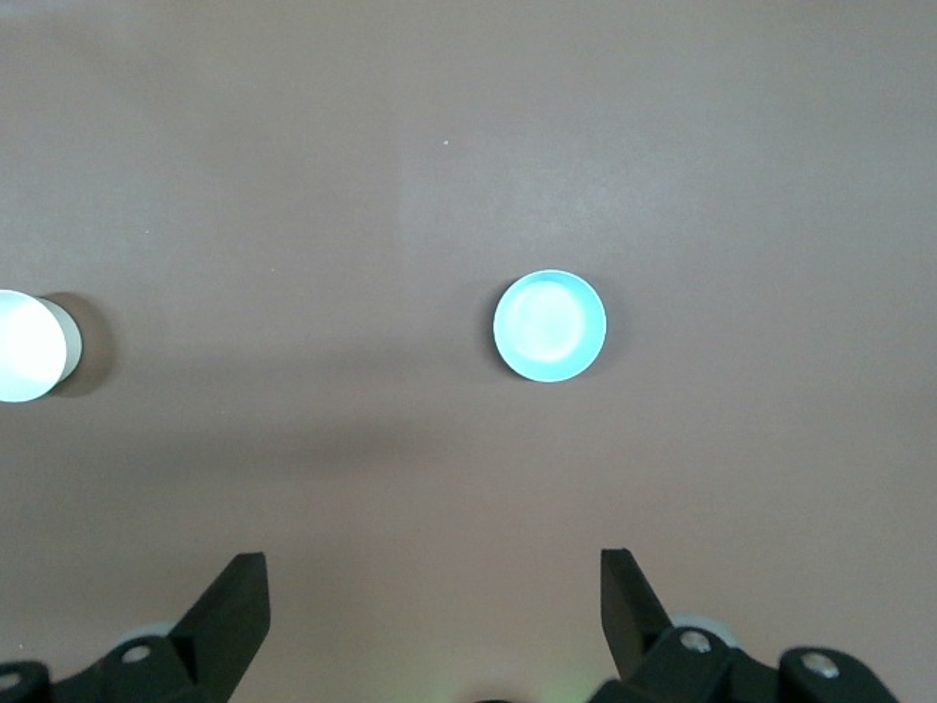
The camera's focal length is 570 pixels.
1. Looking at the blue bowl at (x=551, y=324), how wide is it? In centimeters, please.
12 centimeters
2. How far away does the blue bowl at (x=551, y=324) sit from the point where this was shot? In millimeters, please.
628 millimeters
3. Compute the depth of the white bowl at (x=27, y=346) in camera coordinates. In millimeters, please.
616 millimeters
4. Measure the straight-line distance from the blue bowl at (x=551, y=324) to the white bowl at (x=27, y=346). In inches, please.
23 inches
